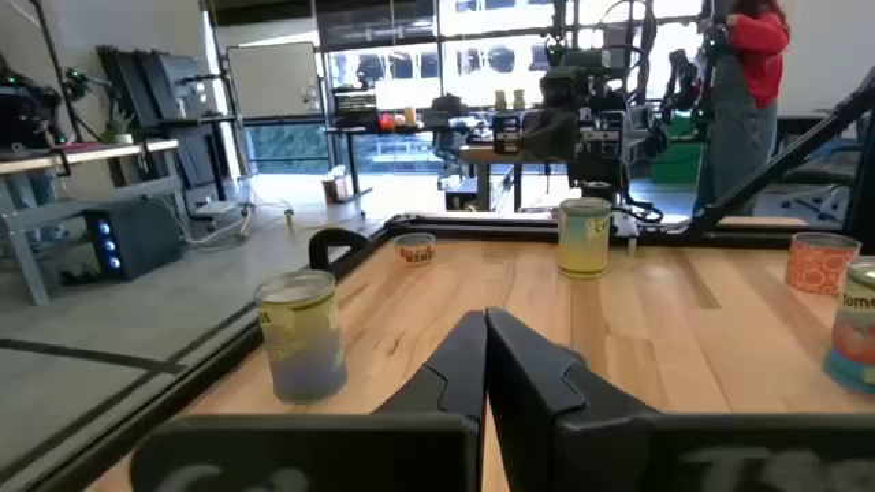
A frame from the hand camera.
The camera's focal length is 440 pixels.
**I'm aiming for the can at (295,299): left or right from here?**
left

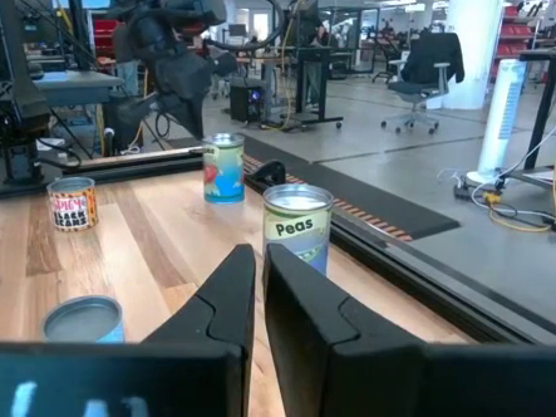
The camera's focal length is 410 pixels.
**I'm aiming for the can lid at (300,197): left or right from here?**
right

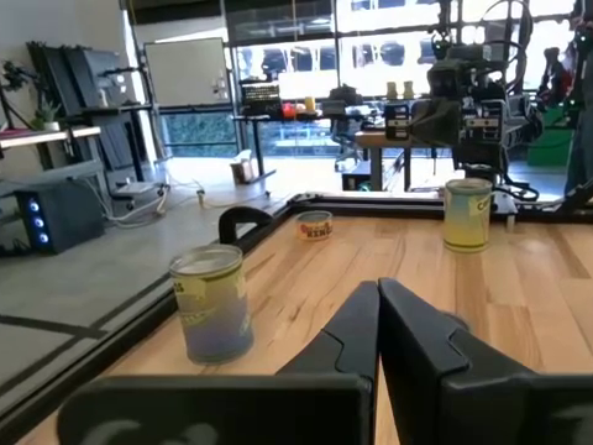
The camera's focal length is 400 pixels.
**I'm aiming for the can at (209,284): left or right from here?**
left

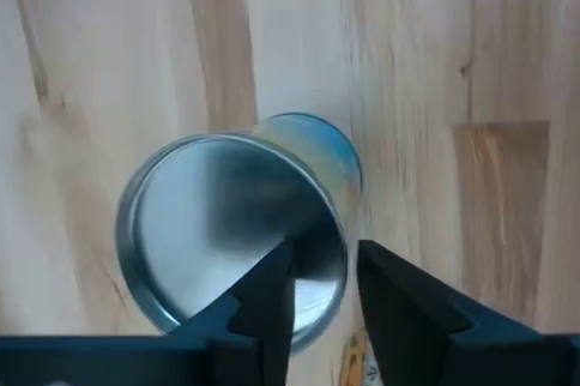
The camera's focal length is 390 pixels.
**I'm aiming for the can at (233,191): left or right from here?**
left

